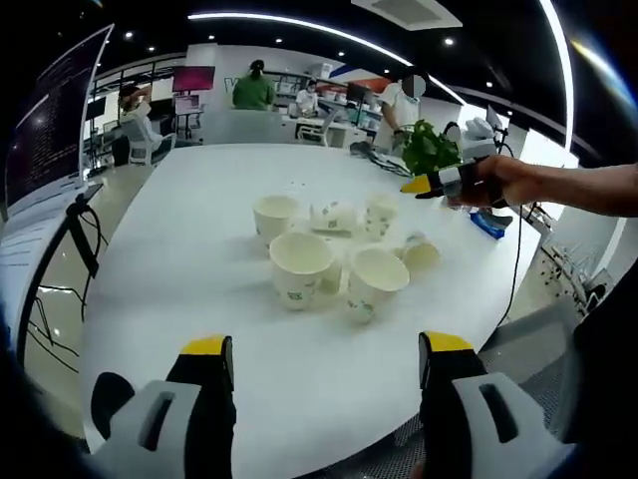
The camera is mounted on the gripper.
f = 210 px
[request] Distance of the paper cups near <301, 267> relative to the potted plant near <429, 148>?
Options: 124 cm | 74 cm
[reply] 74 cm
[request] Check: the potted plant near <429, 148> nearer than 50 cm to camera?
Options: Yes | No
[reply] No
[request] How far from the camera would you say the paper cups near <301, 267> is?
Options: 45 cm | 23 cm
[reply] 23 cm
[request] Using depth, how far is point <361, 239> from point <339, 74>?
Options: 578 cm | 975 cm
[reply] 578 cm
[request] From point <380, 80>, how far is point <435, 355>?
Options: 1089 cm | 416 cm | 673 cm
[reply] 673 cm
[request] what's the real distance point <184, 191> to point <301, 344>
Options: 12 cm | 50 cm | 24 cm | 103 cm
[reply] 50 cm
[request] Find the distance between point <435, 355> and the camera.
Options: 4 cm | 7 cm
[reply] 7 cm
